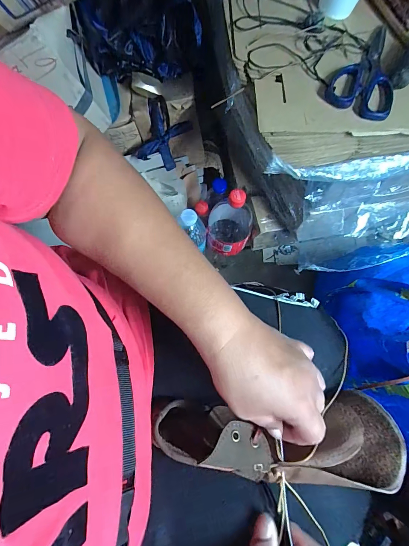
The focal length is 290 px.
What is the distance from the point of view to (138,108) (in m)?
0.481

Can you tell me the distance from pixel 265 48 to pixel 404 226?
33.3 centimetres

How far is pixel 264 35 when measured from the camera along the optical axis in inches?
15.72

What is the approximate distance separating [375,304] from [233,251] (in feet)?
1.016

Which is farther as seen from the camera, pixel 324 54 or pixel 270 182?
pixel 270 182

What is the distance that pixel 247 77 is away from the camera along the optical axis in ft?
1.304

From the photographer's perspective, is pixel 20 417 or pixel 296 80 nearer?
pixel 20 417

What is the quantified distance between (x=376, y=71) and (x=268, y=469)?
491mm

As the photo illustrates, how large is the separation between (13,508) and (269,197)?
0.595 meters

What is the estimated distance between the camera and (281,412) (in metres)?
0.222

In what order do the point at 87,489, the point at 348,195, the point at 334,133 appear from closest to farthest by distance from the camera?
the point at 87,489, the point at 334,133, the point at 348,195

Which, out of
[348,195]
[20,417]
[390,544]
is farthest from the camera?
[390,544]

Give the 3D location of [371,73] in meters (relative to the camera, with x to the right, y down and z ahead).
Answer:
(0.220, -0.263, 0.388)

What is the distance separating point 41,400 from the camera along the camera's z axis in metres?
0.134

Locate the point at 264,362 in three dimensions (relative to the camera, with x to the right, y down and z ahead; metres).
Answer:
(0.046, 0.068, 0.223)

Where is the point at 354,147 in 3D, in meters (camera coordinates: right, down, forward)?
(0.200, -0.168, 0.393)

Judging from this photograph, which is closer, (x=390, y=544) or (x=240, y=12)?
(x=240, y=12)

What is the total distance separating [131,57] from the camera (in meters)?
0.473

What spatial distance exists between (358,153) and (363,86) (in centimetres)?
8.2

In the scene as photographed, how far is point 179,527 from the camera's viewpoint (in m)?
0.255

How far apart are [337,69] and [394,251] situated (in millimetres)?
300

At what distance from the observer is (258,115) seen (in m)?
0.390

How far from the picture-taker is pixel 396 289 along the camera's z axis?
1.468ft
